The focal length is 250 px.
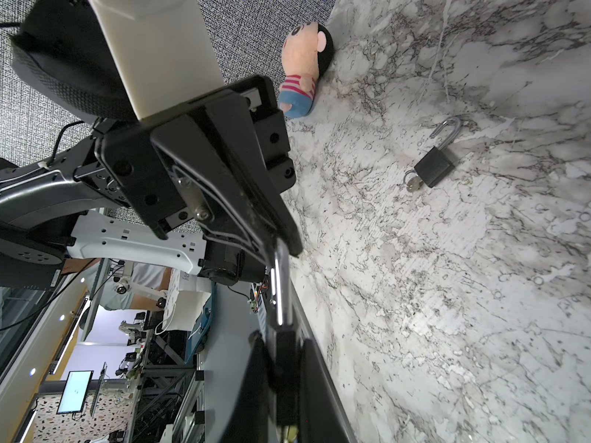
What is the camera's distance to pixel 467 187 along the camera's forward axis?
23.1 cm

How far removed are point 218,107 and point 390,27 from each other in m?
0.391

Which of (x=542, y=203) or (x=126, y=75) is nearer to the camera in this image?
(x=126, y=75)

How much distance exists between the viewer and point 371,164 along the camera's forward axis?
1.127 ft

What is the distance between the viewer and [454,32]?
0.276 meters

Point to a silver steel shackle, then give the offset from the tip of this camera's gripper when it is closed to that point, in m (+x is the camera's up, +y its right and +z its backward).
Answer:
(453, 136), offset (0.127, 0.160, -0.152)

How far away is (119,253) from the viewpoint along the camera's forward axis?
385 mm

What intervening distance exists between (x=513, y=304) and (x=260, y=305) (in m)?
0.432

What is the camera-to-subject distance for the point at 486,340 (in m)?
0.196

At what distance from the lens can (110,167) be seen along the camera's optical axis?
114 mm

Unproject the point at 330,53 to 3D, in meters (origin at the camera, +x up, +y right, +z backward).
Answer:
(0.323, 0.071, -0.499)

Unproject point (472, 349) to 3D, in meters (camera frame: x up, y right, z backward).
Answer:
(-0.094, 0.139, -0.202)

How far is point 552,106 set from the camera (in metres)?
0.190

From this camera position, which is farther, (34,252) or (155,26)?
(34,252)

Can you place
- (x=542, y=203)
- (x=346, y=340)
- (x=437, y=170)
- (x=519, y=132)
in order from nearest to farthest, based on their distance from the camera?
1. (x=542, y=203)
2. (x=519, y=132)
3. (x=437, y=170)
4. (x=346, y=340)

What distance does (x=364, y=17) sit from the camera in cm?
44.2

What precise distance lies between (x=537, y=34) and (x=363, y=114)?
0.202 metres

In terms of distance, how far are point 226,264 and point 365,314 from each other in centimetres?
27.6
